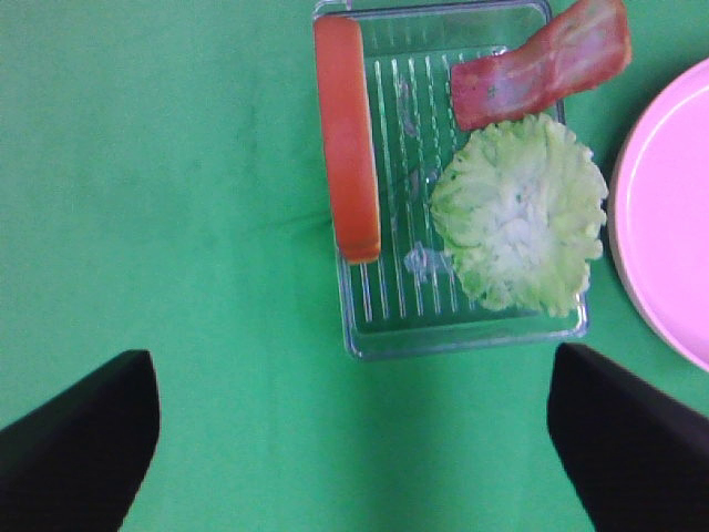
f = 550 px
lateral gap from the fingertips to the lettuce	Right by 10.3 centimeters.
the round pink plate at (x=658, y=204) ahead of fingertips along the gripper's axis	22.5 centimeters.
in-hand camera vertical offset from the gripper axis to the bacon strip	Up by 6.4 centimeters.
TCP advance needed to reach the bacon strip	19.5 centimeters.
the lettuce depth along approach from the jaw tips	21.3 centimeters.
